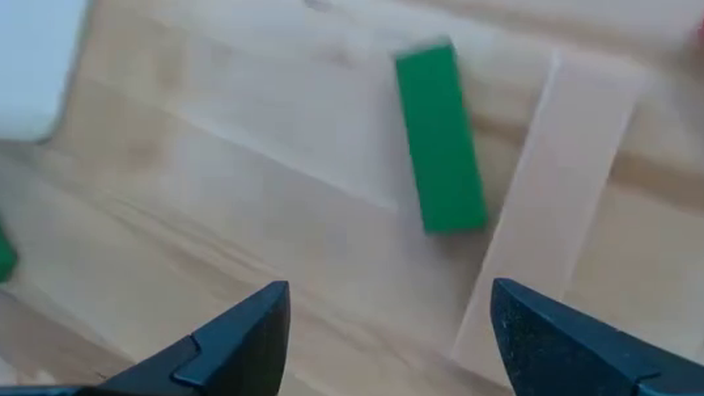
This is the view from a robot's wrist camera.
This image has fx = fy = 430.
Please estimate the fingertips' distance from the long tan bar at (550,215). 78 mm
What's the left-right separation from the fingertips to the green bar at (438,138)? Right 23 mm
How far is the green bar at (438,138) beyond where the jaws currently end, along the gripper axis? 74 mm
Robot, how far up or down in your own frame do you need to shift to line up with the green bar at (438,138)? Up 28 mm
